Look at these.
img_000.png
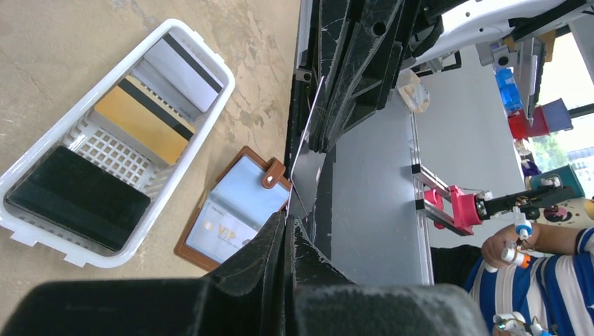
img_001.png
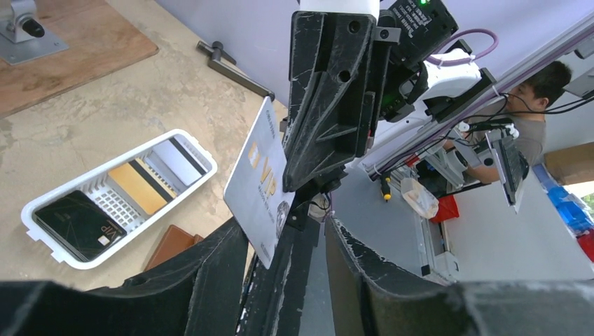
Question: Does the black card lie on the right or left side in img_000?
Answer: left

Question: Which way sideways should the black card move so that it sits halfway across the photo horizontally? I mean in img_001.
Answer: right

